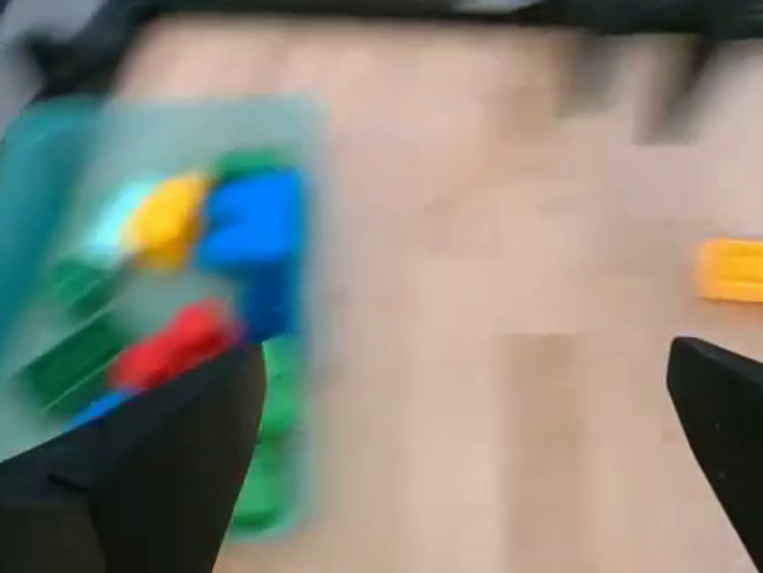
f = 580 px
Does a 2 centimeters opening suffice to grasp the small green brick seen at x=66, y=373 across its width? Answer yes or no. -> No.
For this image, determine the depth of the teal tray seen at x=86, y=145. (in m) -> 0.388 meters.
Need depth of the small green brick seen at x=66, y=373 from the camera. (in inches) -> 12.3 inches.
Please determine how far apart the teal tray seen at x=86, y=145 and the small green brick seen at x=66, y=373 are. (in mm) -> 161 millimeters.
